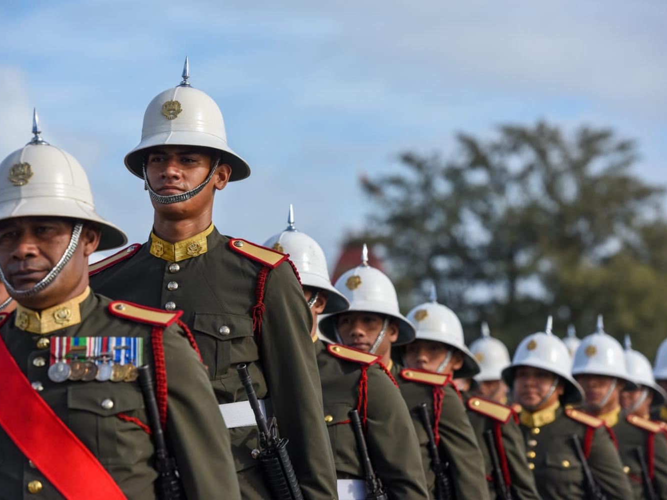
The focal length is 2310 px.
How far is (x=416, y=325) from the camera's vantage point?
19.7 m

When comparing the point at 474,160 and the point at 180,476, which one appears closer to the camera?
the point at 180,476

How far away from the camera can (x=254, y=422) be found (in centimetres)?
1038

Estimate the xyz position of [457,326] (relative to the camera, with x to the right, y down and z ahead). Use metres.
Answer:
(1.10, 0.68, 20.31)

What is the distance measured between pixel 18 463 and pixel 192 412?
2.18 ft

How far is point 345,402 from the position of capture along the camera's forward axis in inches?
550

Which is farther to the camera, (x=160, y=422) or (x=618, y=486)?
(x=618, y=486)

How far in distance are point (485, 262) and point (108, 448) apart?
208ft

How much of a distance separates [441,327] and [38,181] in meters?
11.8

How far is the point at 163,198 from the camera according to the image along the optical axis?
34.5ft

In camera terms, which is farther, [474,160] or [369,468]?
[474,160]

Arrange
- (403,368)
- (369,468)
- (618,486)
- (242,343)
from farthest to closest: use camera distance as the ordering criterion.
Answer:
1. (618,486)
2. (403,368)
3. (369,468)
4. (242,343)

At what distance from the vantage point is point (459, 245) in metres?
71.3

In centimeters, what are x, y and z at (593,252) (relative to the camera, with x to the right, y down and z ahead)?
(831, 8, 7362)

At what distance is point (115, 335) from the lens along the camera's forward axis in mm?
8368

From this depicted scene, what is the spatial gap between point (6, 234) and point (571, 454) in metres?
13.1

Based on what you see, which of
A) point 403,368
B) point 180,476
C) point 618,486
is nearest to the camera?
point 180,476

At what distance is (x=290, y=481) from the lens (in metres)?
10.4

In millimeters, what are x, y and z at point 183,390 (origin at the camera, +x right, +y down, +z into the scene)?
(-538, 503, 8258)

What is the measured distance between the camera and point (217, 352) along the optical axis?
33.9ft

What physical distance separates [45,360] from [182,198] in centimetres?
246

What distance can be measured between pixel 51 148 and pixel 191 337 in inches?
36.4

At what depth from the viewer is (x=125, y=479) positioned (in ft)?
26.5
